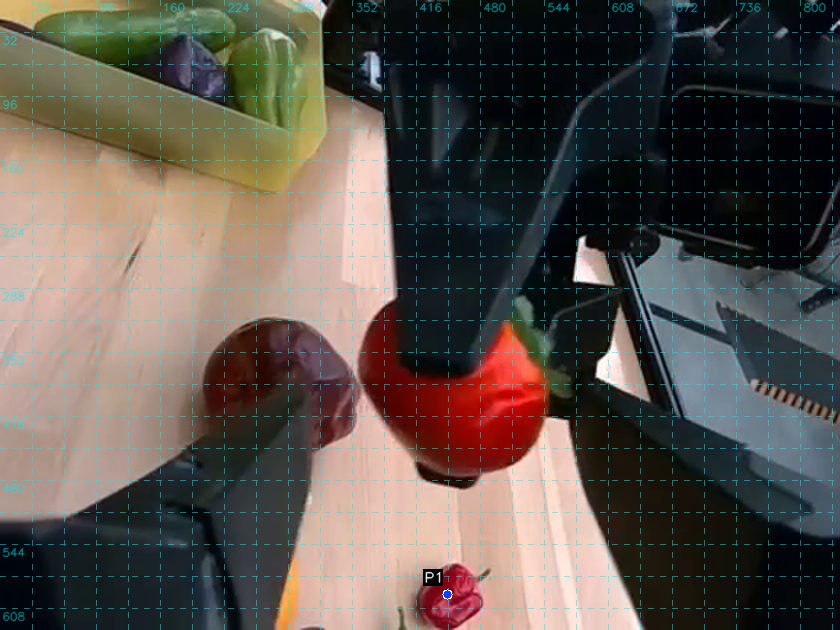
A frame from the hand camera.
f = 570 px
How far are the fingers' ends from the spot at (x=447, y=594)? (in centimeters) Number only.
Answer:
25.4
